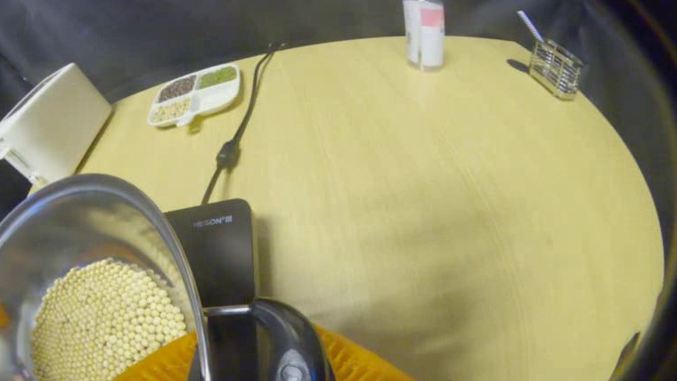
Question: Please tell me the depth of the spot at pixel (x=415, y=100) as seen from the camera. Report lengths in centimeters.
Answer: About 36.5 cm.

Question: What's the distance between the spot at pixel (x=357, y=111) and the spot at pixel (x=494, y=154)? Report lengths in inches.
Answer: About 7.1 in.

